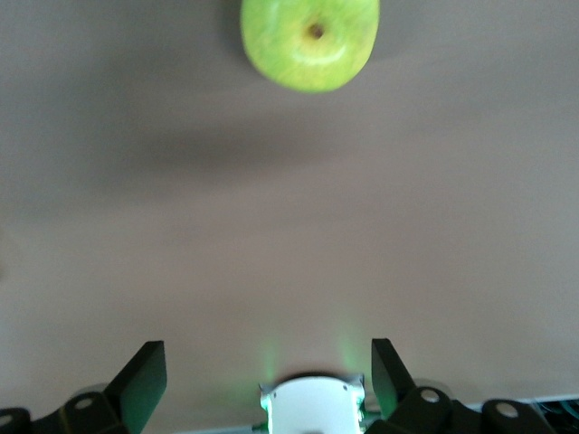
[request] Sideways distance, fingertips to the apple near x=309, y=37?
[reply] 2.1 centimetres to the right
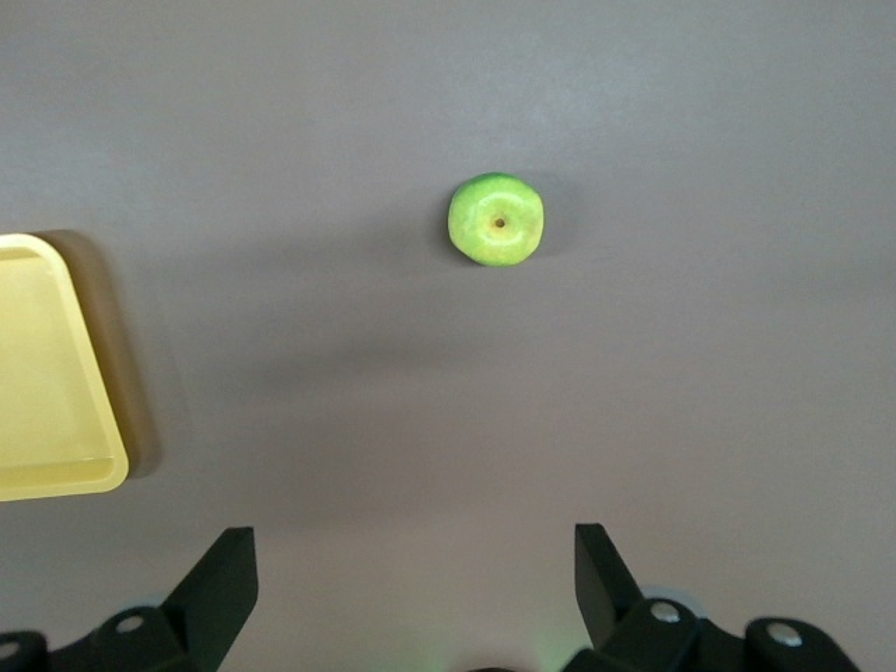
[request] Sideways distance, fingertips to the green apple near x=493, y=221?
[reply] 4.7 centimetres to the right
